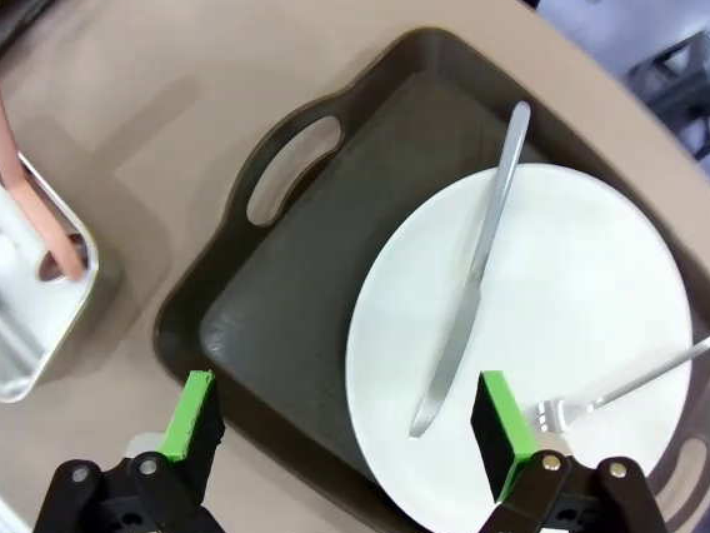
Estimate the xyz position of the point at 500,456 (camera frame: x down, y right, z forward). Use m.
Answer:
(0.049, 0.037, 0.105)

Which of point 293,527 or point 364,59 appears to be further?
point 364,59

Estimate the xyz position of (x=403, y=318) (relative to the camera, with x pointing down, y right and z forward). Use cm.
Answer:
(3.1, 2.9, 26.8)

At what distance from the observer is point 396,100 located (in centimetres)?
29.7

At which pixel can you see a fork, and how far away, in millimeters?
(555,414), 276 millimeters

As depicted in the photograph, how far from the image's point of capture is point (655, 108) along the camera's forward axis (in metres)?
1.157

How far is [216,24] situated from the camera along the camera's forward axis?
0.293 metres

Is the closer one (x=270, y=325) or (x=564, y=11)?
(x=270, y=325)

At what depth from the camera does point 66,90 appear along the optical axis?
0.280m

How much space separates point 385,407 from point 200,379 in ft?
0.521

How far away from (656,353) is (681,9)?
189.7 cm

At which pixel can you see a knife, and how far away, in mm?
[474, 274], 277 mm

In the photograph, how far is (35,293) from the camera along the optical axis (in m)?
0.266

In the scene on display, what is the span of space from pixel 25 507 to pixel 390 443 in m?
0.293

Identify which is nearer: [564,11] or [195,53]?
[195,53]

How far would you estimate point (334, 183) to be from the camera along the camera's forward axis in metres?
0.288

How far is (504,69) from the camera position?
1.010 feet

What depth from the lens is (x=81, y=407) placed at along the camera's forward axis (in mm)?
262

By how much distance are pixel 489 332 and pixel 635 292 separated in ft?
0.396
